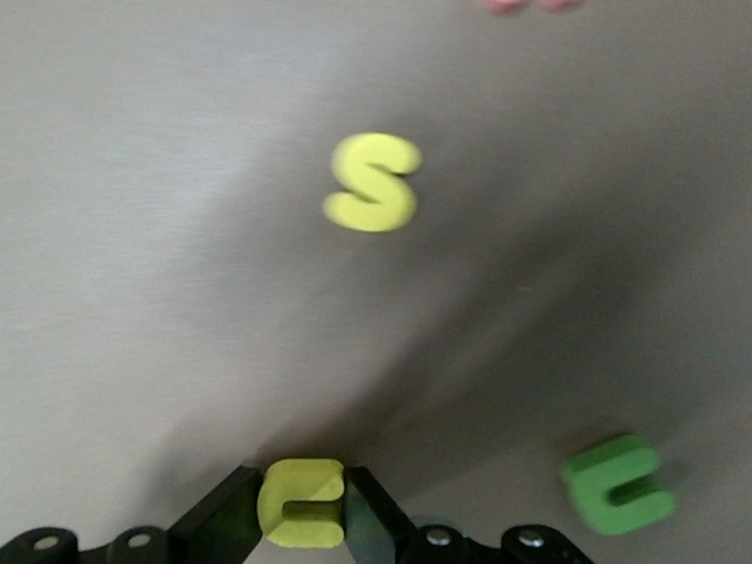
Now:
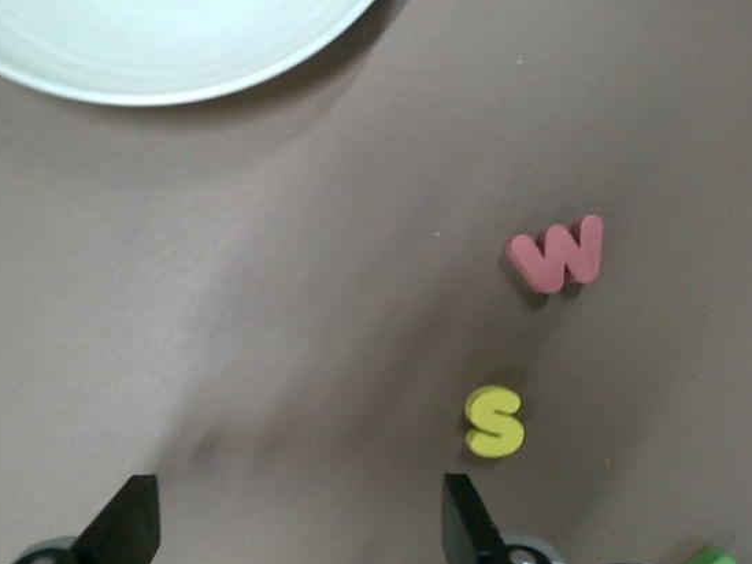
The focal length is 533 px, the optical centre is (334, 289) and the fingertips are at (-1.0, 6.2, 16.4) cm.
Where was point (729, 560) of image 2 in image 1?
[649, 454]
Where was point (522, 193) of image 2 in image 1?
out of view
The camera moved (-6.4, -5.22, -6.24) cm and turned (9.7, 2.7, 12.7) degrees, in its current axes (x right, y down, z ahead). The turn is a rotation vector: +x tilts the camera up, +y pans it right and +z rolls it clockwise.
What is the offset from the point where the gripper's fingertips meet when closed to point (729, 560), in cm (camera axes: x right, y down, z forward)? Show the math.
Match in image 1: (649, 454)
Lens distortion: small
Corrected for the turn = (649, 454) rotated by (-9.7, -2.7, -12.7) degrees = (672, 477)
Parallax in y = 477 - 560 = -83 px
Pixels from centre = 477 - 289 = 188 px
Depth = (focal length × move down - pixels from centre × move ahead) / parallax = (533 × (-5.22) - 188 × (-6.24)) / (-83) = (-2782.26 - (-1173.12)) / (-83) = -1609.14 / (-83) = 19.4 cm
Right of the camera ≈ 14.5 cm
Down from the camera ≈ 10.0 cm
Offset = (right, down, depth) - fingertips = (14.5, 10.0, 19.4) - (-1.0, 6.2, 16.4) = (15.5, 3.8, 3.0) cm
Between the fingers? no
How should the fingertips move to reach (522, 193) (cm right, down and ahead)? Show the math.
Match in image 1: out of view, so can't triangulate
Estimated depth ≈ 20.0 cm
Right of the camera = (x - centre x) × depth / focal length = (522 - 334) × 20.0 / 533 = 7.1 cm
Down from the camera = (y - centre y) × depth / focal length = (193 - 289) × 20.0 / 533 = -3.6 cm
Offset = (right, down, depth) - fingertips = (7.1, -3.6, 20.0) - (-1.0, 6.2, 16.4) = (8.1, -9.8, 3.6) cm
Between the fingers? no
